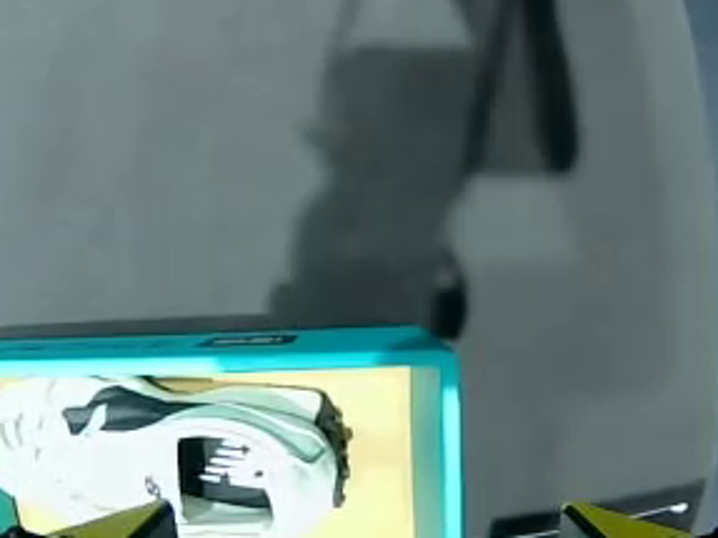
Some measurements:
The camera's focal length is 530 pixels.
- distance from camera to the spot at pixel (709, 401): 38 cm
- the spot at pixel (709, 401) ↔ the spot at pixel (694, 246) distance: 14 cm
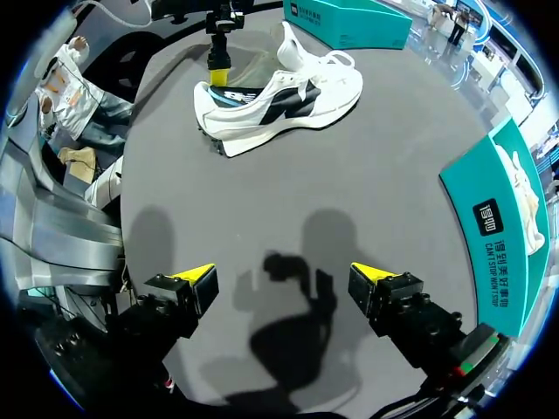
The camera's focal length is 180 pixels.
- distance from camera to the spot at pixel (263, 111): 23 cm
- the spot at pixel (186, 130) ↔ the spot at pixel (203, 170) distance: 12 cm
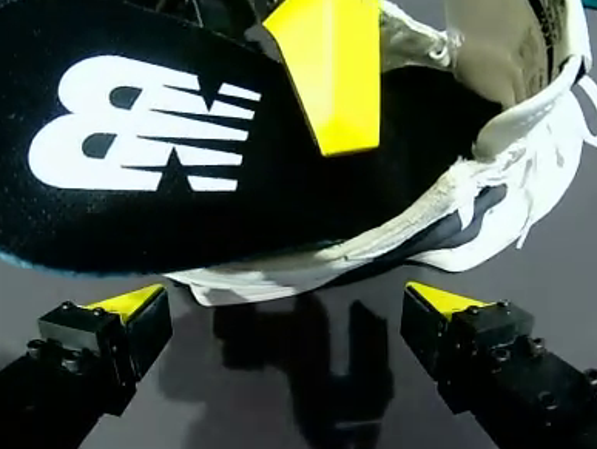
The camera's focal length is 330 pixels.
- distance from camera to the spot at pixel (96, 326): 7 cm
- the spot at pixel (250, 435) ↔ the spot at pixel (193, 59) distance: 20 cm
